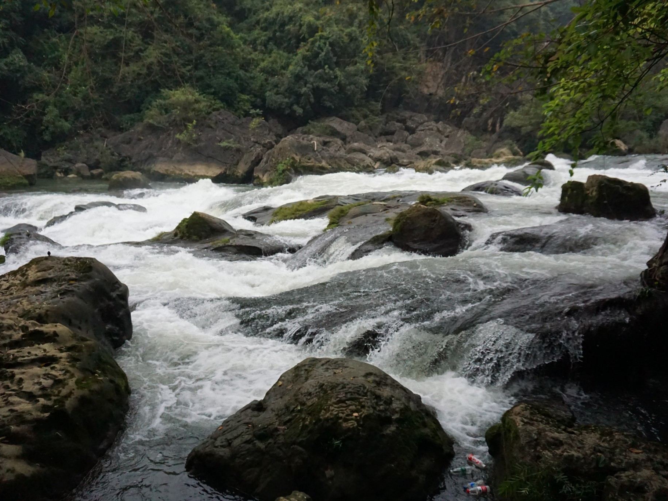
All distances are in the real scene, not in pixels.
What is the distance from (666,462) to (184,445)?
3.39 metres

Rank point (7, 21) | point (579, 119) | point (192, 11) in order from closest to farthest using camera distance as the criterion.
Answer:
point (579, 119)
point (192, 11)
point (7, 21)

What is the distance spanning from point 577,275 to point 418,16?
4.00 meters

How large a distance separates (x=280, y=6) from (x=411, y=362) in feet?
97.0

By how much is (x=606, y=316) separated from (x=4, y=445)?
17.6 feet

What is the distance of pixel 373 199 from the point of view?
13.4 metres

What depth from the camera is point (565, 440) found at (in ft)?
10.2

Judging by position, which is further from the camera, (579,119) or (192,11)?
(192,11)

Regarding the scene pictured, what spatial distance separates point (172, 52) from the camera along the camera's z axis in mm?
2900

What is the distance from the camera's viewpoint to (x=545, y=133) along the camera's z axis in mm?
3584

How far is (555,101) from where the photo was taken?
3.68 meters

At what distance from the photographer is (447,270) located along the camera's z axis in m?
6.84

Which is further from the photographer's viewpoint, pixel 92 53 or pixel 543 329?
pixel 543 329

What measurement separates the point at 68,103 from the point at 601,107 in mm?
22963

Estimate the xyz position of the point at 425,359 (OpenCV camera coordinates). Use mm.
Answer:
(972, 1160, 4873)

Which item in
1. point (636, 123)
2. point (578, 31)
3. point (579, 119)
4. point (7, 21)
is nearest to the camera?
point (578, 31)

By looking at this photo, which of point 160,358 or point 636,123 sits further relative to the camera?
point 636,123

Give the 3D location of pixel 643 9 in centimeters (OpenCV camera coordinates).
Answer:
(223, -174, 335)

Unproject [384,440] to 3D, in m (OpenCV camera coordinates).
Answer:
(0.35, 1.31, 3.15)

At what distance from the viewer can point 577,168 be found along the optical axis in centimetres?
1829

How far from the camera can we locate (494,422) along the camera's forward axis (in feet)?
13.0

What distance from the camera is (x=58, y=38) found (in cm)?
1168

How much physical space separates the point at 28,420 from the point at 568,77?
4967 mm
